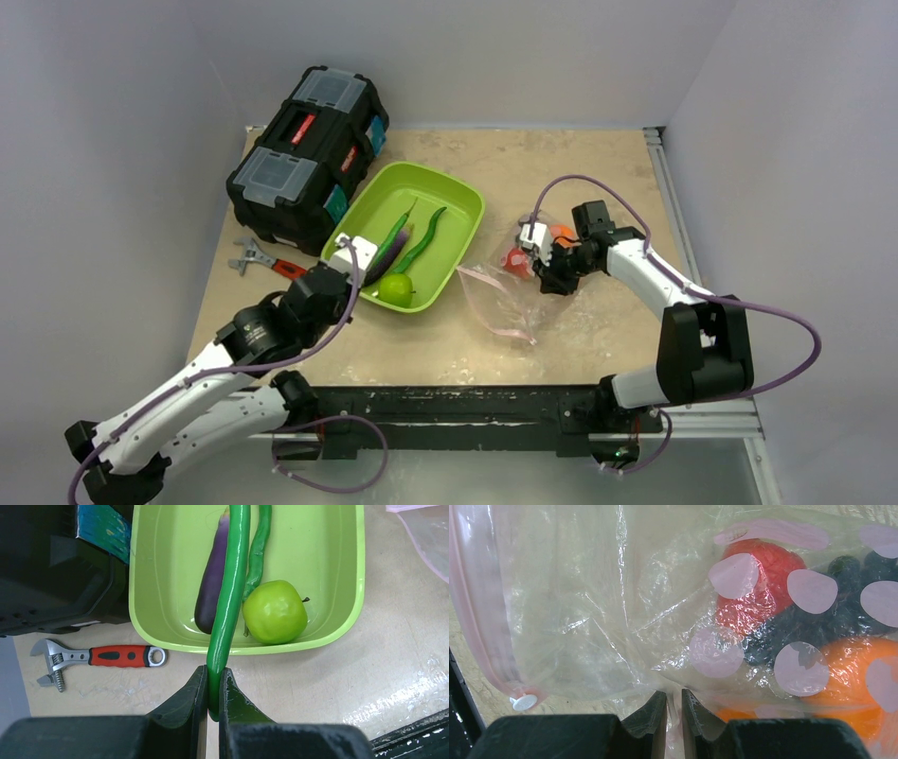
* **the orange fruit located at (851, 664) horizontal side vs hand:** Right
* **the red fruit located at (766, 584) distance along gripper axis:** 25 mm
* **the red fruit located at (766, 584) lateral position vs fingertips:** 51 mm right
